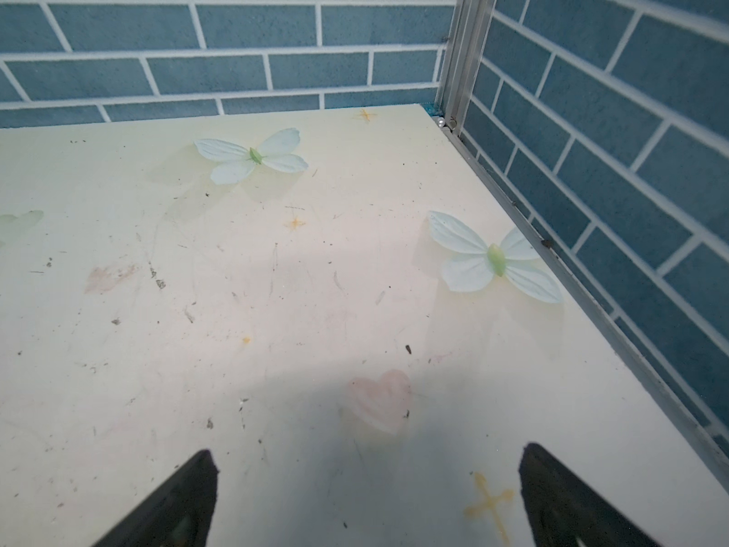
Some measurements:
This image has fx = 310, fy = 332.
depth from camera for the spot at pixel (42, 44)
12.1 inches, roughly.
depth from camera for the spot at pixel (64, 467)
5.4 inches, roughly.
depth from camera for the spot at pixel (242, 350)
7.1 inches, roughly.
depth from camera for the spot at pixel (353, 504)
5.4 inches, roughly.
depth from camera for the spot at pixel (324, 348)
7.2 inches, roughly.
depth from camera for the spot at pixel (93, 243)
8.9 inches, roughly.
